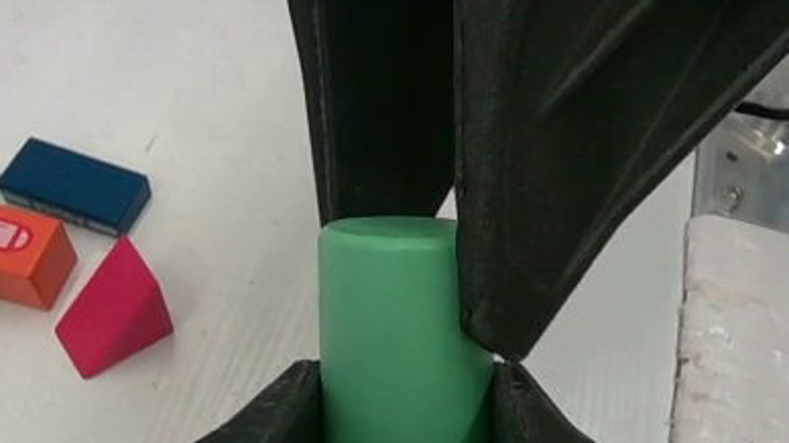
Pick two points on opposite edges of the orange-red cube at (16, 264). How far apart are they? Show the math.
Real size ≈ 4.0 cm
Edge pixels: (0, 298), (42, 214)
Size in pixels = √((42 − 0)² + (298 − 214)²) = 94 px
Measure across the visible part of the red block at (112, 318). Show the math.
Real size ≈ 3.6 cm
Edge pixels: (90, 278), (132, 353)
Size in pixels = √((132 − 90)² + (353 − 278)²) = 86 px
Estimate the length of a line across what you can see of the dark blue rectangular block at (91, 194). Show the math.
Real size ≈ 6.3 cm
Edge pixels: (9, 166), (138, 210)
Size in pixels = √((138 − 9)² + (210 − 166)²) = 136 px
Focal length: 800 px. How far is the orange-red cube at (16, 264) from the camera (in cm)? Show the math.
Depth = focal length × real size ÷ size in pixels = 800 × 4.0 ÷ 94 = 34.0 cm
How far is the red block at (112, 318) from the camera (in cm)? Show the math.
Depth = focal length × real size ÷ size in pixels = 800 × 3.6 ÷ 86 = 33.5 cm
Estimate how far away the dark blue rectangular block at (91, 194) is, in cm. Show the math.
Depth = focal length × real size ÷ size in pixels = 800 × 6.3 ÷ 136 = 37.1 cm
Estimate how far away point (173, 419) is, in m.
0.33
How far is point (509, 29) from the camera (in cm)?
10.3
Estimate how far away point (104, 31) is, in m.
0.43
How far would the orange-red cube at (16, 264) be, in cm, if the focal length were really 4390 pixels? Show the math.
Depth = focal length × real size ÷ size in pixels = 4390 × 4.0 ÷ 94 = 186.8 cm
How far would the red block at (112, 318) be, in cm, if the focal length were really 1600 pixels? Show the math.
Depth = focal length × real size ÷ size in pixels = 1600 × 3.6 ÷ 86 = 67.0 cm
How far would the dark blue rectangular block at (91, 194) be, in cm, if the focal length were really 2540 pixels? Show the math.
Depth = focal length × real size ÷ size in pixels = 2540 × 6.3 ÷ 136 = 117.7 cm
